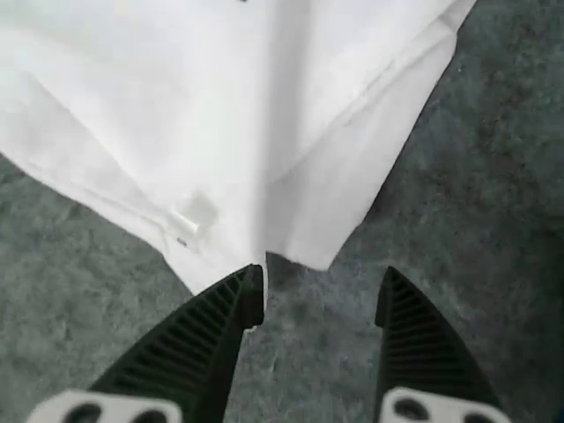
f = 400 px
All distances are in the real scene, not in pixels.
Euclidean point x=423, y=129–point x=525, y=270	82mm
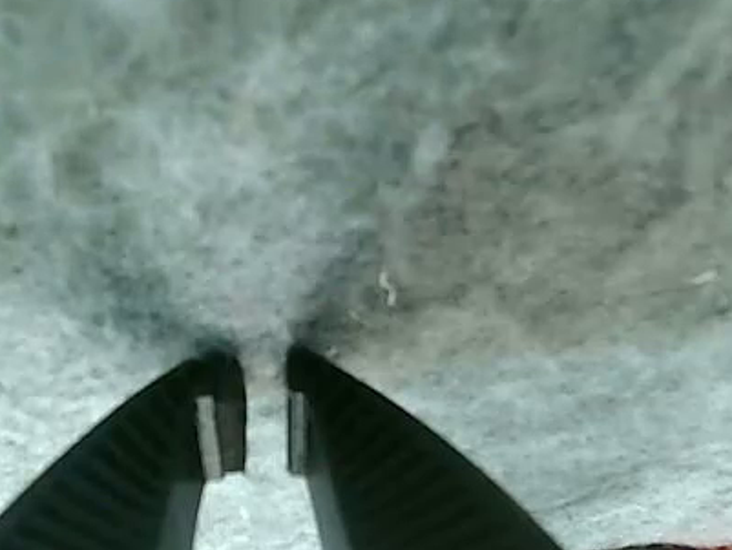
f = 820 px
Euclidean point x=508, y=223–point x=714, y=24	36mm
